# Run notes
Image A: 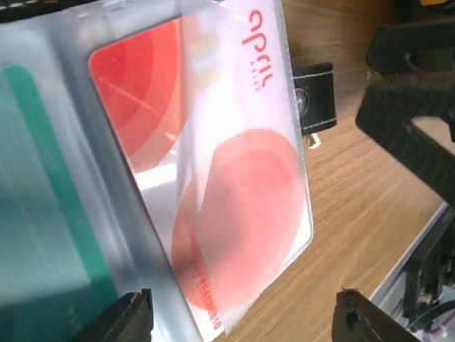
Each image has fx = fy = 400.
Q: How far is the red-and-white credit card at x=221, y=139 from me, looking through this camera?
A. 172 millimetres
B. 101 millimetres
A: B. 101 millimetres
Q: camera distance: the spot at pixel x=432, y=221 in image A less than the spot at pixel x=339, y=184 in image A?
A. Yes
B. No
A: B. No
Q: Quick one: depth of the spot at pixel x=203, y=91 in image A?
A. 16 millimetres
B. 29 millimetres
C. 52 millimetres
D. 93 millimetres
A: D. 93 millimetres
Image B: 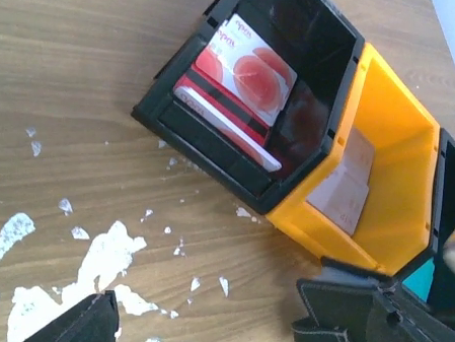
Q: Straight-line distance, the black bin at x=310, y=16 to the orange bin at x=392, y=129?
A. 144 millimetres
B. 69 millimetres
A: A. 144 millimetres
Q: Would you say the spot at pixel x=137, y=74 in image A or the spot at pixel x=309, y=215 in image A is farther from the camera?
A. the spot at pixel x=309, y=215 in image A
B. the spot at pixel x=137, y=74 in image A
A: A. the spot at pixel x=309, y=215 in image A
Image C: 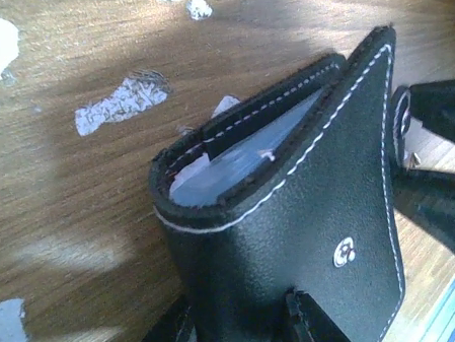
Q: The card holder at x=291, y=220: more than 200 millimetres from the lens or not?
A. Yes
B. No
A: B. No
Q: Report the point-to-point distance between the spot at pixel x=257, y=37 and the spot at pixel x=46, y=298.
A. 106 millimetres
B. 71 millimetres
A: B. 71 millimetres
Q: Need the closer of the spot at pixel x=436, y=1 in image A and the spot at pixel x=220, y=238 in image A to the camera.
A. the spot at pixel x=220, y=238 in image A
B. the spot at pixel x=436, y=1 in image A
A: A. the spot at pixel x=220, y=238 in image A
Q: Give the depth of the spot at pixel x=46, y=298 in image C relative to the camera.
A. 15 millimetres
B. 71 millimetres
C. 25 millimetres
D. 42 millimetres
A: B. 71 millimetres
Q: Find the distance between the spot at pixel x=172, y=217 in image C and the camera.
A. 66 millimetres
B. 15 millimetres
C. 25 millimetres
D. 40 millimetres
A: A. 66 millimetres
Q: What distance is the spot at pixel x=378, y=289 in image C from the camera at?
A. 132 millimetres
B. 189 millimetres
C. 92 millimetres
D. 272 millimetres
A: A. 132 millimetres
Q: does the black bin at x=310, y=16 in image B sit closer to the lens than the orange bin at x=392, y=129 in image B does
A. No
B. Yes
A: B. Yes
